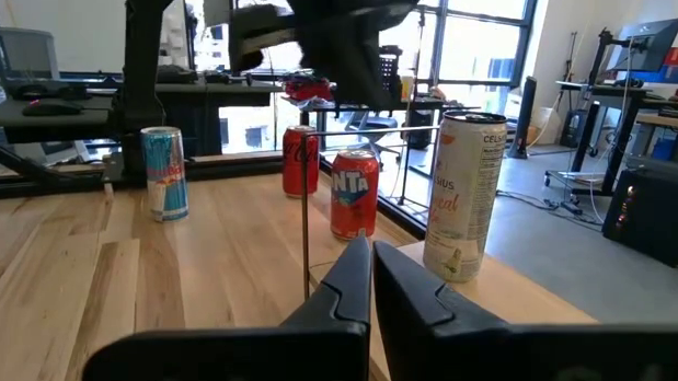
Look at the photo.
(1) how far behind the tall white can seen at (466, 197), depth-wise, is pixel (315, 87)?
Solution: 2423 millimeters
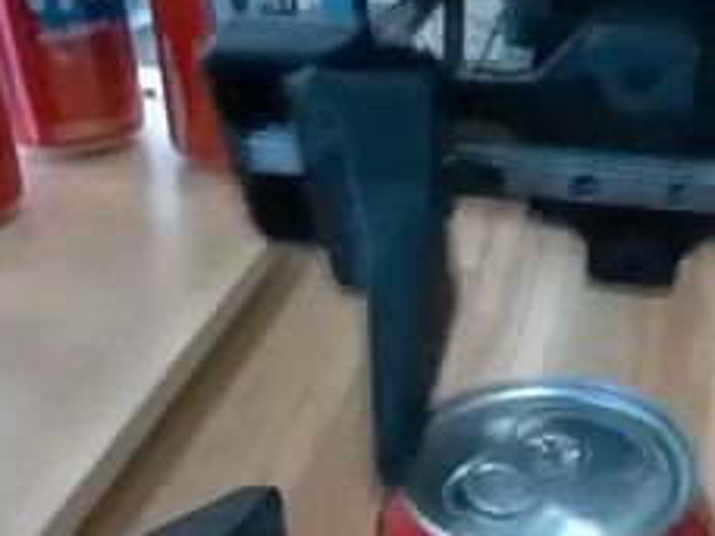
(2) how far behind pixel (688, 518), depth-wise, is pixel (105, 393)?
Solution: 199 millimeters
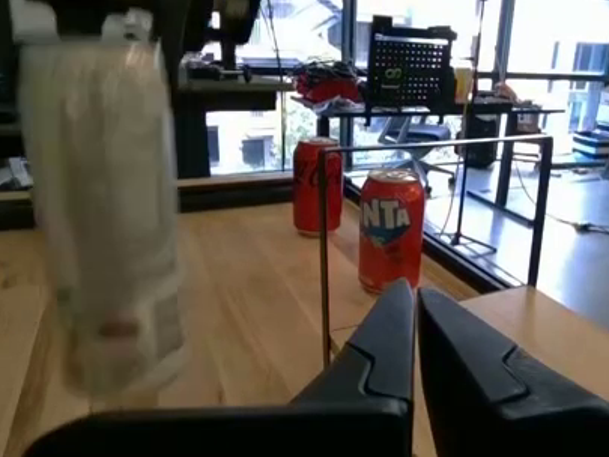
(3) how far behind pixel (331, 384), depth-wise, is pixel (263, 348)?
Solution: 360 millimeters
